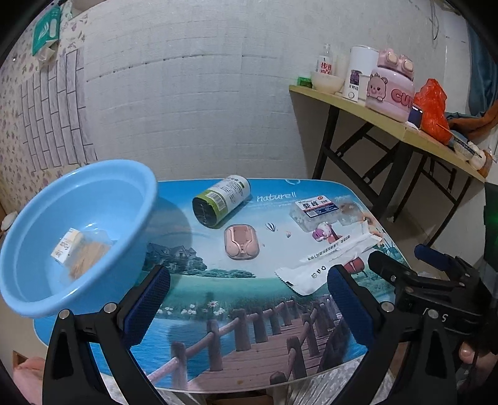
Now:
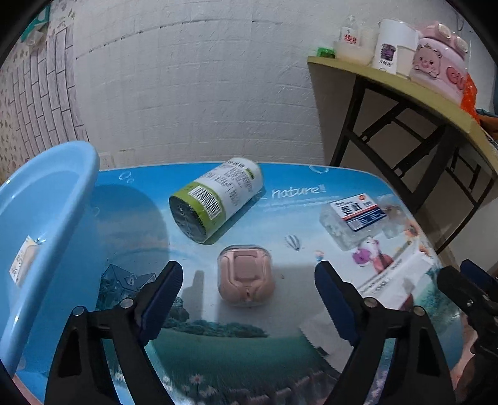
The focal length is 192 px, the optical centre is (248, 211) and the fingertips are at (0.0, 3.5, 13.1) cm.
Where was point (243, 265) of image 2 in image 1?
[239, 234]
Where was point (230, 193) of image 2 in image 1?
[230, 196]
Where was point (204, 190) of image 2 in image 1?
[214, 194]
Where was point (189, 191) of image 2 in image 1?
[206, 194]
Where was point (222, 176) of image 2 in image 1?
[225, 186]
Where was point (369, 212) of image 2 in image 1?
[324, 206]
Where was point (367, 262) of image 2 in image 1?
[321, 236]
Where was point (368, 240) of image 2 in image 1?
[322, 223]
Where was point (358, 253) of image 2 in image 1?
[314, 232]
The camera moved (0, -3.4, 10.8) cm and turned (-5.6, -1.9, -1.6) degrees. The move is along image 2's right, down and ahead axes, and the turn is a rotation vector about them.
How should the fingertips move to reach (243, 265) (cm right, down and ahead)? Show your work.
In image 1: (239, 234)
Lens distortion: small
Corrected for the turn = (239, 234) rotated by (5.6, 1.9, 1.6) degrees = (245, 215)
Shift in y = 215 - 265 = -50 px
Pixels from centre = 215 - 211 = 4 px
Depth = (focal length · move down - pixels from centre · move ahead) / shift = (192 · (-3.4) - 4 · 10.8) / (-50) = (-652.8 - 43.2) / (-50) = -696 / (-50) = 13.9 cm
Right of the camera = (x - centre x) · depth / focal length = (243 - 248) · 13.9 / 192 = -0.4 cm
Down from the camera = (y - centre y) · depth / focal length = (265 - 211) · 13.9 / 192 = 3.9 cm
From the fingertips = (right, down, depth) - fingertips = (-0.4, 3.9, 13.9) - (0.0, 3.5, 13.1) = (-0.4, 0.4, 0.8) cm
Would closing now pinch that exact spot? maybe
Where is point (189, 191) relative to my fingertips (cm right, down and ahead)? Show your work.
In image 1: (206, 194)
Lens distortion: small
Corrected for the turn = (206, 194) rotated by (5.6, 1.9, 1.6) degrees = (213, 174)
Shift in x = 213 - 189 = 24 px
Pixels from centre = 213 - 248 = -35 px
Depth = (focal length · move right - pixels from centre · move ahead) / shift = (192 · 0 - (-35) · 10.8) / 24 = (0 - (-378)) / 24 = 378 / 24 = 15.8 cm
Right of the camera ≈ -5.1 cm
Down from the camera ≈ -1.7 cm
From the fingertips = (right, down, depth) - fingertips = (-5.1, -1.7, 15.8) - (0.0, 3.5, 13.1) = (-5.1, -5.2, 2.7) cm
Would closing now pinch that exact spot? no
